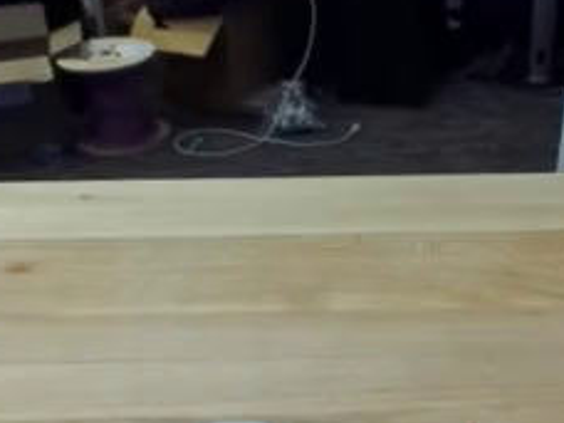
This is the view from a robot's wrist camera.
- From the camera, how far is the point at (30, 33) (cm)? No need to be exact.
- 319 centimetres from the camera.
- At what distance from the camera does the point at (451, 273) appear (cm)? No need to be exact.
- The camera is 55 centimetres from the point at (451, 273).
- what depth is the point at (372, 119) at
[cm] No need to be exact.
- Roughly 327 centimetres from the viewpoint.
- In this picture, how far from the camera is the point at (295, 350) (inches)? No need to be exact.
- Somewhere near 19 inches.
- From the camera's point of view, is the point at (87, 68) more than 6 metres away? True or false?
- False.
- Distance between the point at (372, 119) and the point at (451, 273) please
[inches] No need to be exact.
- Close to 108 inches.
